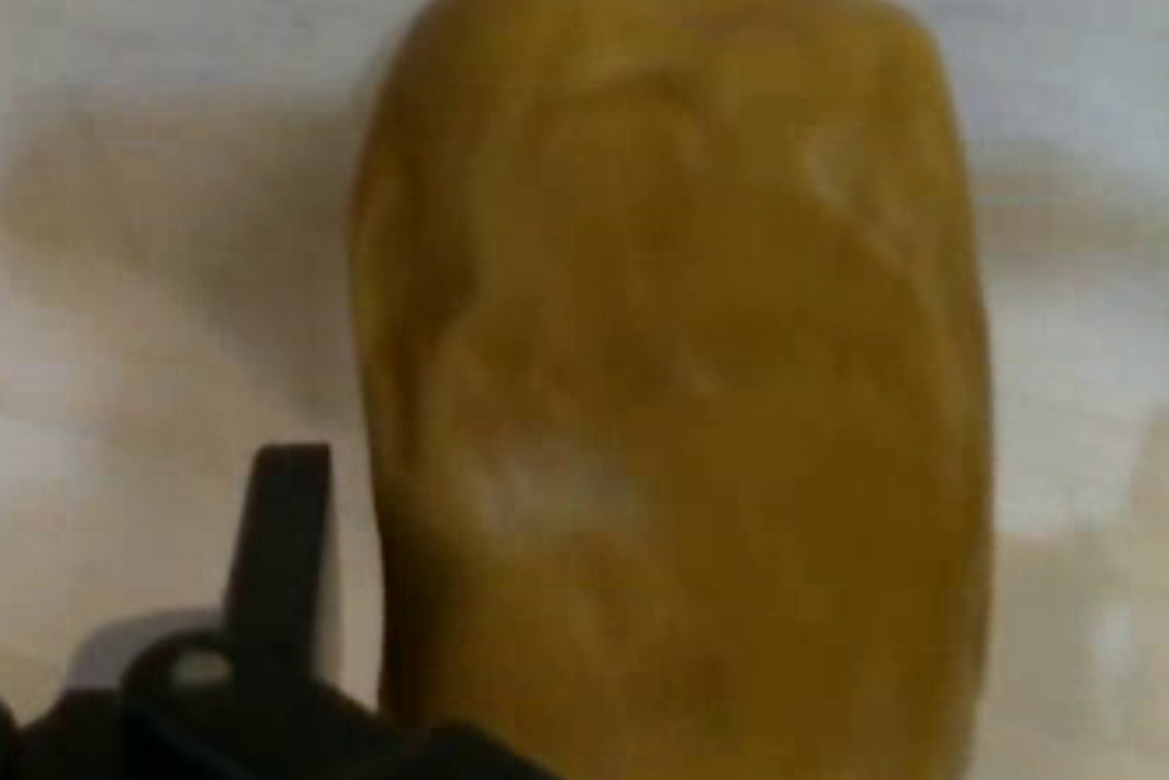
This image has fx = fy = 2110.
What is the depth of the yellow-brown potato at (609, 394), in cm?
17.7
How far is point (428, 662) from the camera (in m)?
0.174
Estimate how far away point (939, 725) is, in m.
0.174
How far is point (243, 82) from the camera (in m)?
0.224
